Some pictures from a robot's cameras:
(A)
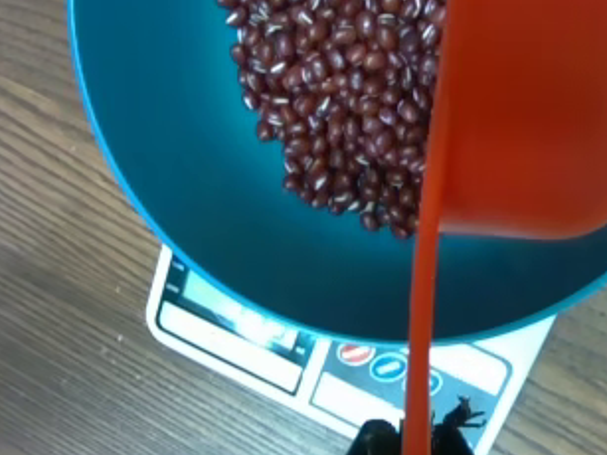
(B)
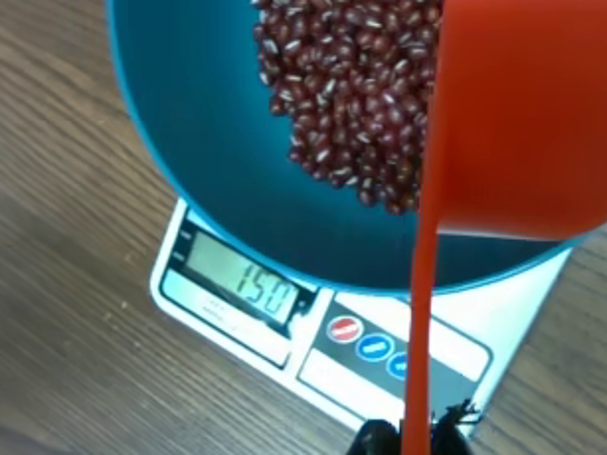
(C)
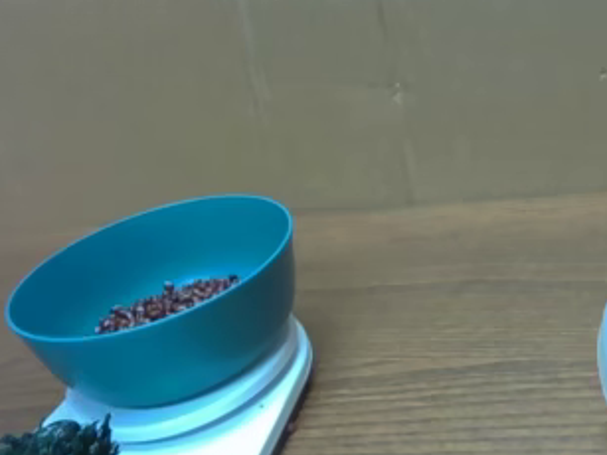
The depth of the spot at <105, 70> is 71.3 cm.
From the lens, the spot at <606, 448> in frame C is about 30.7 cm away.
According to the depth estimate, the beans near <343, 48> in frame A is 19.8 cm from the camera.
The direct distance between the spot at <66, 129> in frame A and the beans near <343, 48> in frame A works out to 15.7 cm.
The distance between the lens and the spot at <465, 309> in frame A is 16.1 cm.
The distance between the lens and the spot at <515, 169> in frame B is 9.8 cm.
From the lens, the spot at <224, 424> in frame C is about 37.4 cm away.
